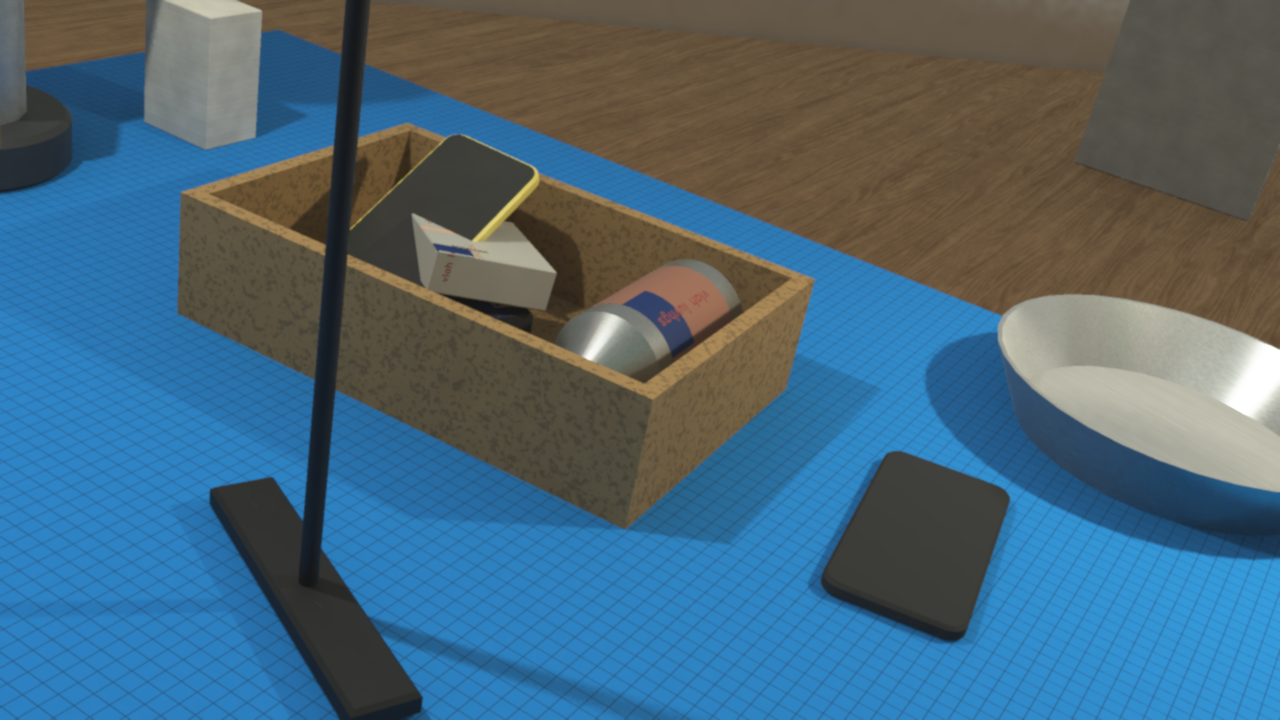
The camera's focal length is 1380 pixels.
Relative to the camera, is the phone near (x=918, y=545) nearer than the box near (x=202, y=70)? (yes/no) yes
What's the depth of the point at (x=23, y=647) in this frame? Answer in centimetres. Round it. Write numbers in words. fifty-four centimetres
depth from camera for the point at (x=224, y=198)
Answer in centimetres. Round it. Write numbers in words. seventy-seven centimetres
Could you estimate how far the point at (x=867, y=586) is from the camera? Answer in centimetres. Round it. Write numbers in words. sixty-six centimetres
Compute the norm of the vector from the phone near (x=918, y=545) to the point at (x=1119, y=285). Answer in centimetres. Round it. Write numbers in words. two hundred forty-one centimetres
